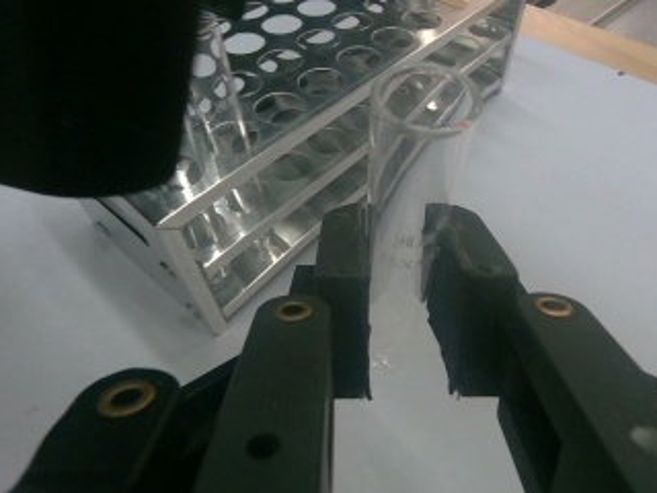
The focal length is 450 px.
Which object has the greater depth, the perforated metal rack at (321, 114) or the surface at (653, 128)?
Depth comparison of the perforated metal rack at (321, 114) and the surface at (653, 128): the farther is the surface at (653, 128).
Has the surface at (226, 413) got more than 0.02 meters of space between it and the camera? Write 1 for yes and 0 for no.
1
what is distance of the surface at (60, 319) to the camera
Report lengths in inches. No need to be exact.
The range from the camera to the surface at (60, 319) is 8 inches.
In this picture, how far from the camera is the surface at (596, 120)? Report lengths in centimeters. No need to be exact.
Relative to the camera, the surface at (596, 120) sits at a depth of 27 centimeters.
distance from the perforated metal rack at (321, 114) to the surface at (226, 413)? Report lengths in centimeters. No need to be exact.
The Euclidean distance from the perforated metal rack at (321, 114) to the surface at (226, 413) measures 13 centimeters.
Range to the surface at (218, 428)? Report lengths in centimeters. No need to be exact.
The surface at (218, 428) has a depth from the camera of 5 centimeters.
